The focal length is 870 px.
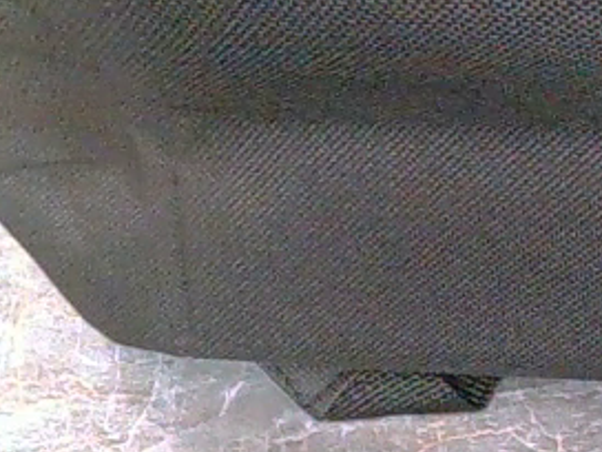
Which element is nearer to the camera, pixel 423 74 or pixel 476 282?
pixel 423 74

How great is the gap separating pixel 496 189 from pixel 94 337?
125 mm

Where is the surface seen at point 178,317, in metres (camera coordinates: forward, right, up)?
(0.178, -0.024, -0.018)

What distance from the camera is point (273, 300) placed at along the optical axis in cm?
16.4

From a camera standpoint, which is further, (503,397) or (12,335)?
(12,335)

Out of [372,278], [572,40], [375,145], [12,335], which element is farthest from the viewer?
[12,335]

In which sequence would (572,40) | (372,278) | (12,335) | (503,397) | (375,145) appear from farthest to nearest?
(12,335), (503,397), (372,278), (375,145), (572,40)

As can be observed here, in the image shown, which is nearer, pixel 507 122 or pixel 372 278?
pixel 507 122

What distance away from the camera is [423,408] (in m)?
0.18

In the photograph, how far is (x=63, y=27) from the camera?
128 millimetres

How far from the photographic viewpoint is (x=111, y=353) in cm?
21.9

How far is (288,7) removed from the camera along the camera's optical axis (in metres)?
0.11

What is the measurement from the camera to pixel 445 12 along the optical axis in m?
0.11

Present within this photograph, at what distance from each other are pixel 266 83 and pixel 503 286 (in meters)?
0.06

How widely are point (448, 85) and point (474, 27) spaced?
1.1 centimetres

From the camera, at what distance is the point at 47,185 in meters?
0.17

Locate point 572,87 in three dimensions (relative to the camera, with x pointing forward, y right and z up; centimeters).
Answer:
(11.5, 3.7, 1.9)

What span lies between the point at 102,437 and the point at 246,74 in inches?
4.34

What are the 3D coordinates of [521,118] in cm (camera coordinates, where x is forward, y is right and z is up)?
(12.1, 3.1, 1.5)

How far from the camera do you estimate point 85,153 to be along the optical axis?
15.5 centimetres

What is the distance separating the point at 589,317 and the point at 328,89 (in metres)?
0.06

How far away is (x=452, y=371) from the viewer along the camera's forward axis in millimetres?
170

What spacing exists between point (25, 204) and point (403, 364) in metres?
0.08
